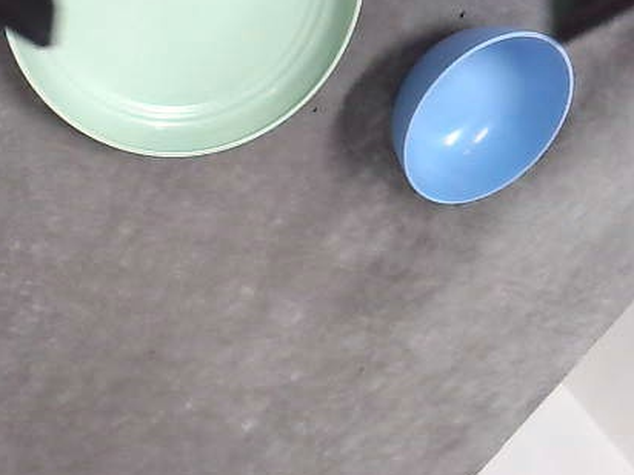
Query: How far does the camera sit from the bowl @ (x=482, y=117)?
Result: 20.8 in
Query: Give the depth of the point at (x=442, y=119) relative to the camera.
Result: 20.5 in
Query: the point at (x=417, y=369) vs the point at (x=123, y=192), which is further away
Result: the point at (x=417, y=369)
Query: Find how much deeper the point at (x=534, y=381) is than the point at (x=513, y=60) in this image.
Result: 14.7 in
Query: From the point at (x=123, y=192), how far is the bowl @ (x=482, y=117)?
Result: 10.7 in
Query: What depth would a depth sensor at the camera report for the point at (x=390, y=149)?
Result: 20.7 in
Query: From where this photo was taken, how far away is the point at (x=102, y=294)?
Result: 19.6 in
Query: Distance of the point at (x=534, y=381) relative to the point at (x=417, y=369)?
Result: 8.2 in
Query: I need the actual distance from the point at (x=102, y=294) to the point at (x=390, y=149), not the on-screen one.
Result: 9.3 in
